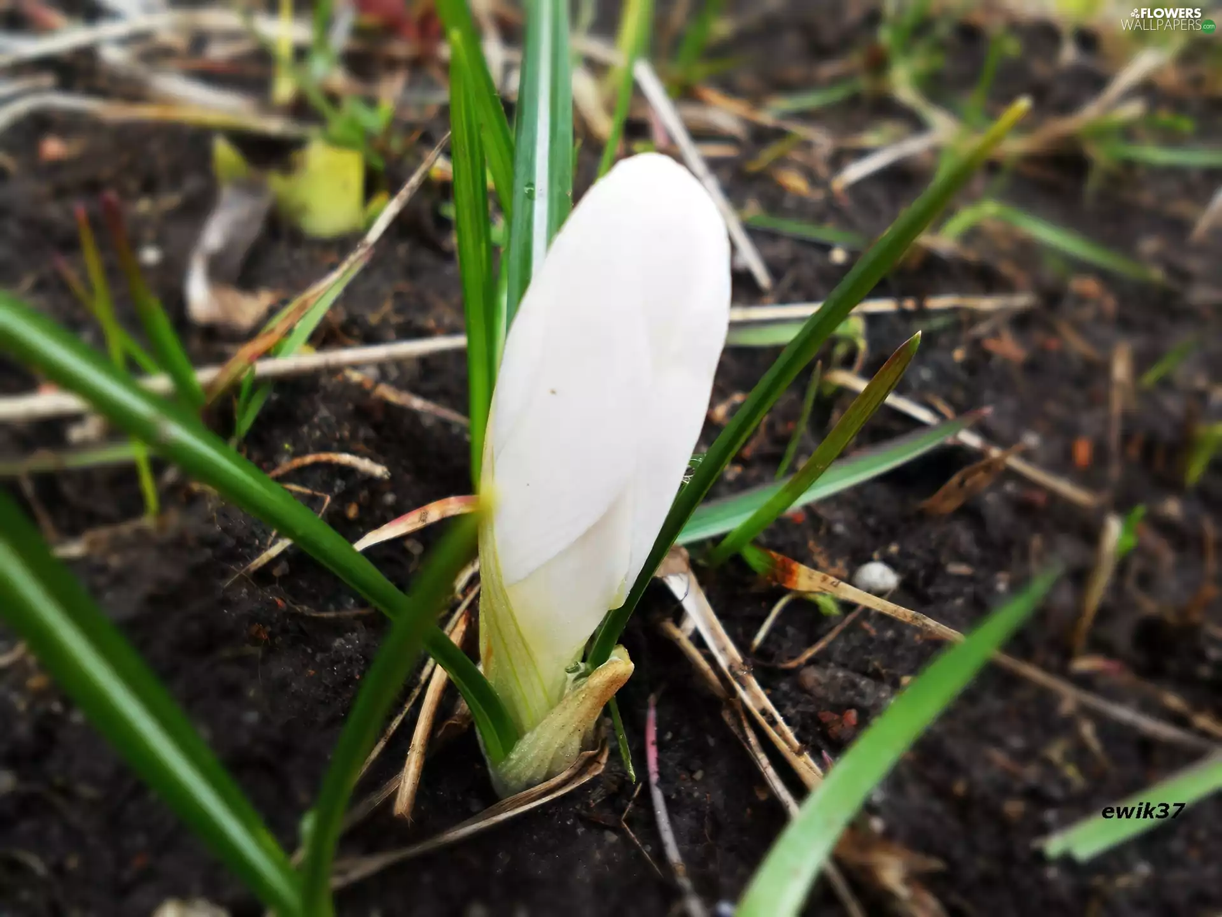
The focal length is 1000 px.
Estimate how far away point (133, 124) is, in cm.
14.6
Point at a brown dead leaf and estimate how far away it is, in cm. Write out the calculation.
Pixel: (968, 483)
Opposite edges: (925, 511), (1022, 445)
Size in pixels = sqrt((1022 - 925)**2 + (511 - 445)**2) = 117 px
Actual size ~ 1.2 cm
Depth = focal length * actual size / size in pixels = 1000 * 1.2 / 117 = 10.3 cm
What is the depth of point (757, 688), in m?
0.087
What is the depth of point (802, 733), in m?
0.085
